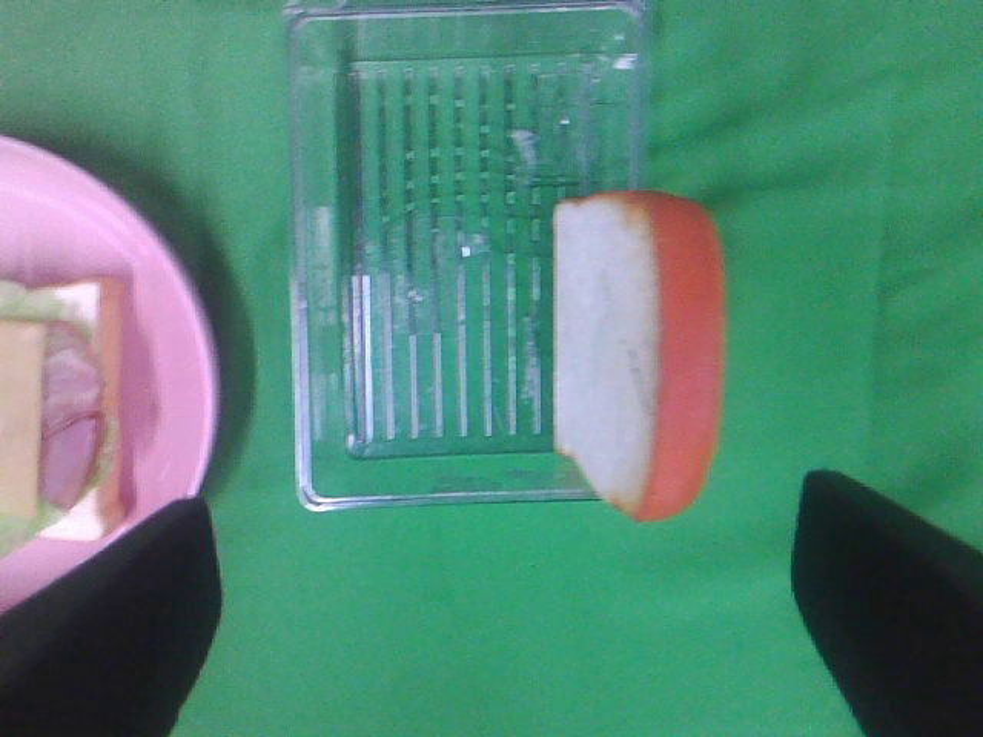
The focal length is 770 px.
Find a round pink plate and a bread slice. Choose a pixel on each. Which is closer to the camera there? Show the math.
Round pink plate: at (66, 229), depth ≈ 33.2 cm
Bread slice: at (639, 260), depth ≈ 21.9 cm
Compare the depths: 21.9 < 33.2
Closer to the camera: bread slice
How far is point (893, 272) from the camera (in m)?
0.34
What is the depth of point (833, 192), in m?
0.34
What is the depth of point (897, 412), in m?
0.34
